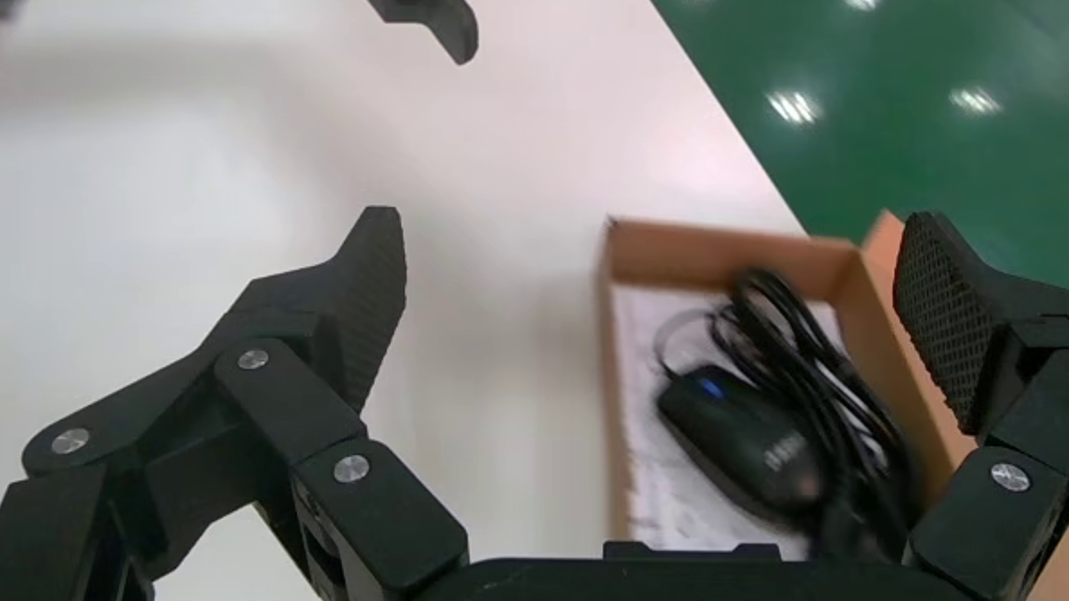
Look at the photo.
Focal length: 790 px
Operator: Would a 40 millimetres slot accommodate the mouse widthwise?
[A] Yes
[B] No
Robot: [B]
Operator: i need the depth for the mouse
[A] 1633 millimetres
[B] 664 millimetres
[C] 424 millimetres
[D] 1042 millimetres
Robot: [C]
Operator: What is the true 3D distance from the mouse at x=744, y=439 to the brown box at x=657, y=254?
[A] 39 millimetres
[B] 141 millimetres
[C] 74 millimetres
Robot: [B]
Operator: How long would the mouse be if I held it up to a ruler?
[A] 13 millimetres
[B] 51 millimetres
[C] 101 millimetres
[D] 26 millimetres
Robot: [C]
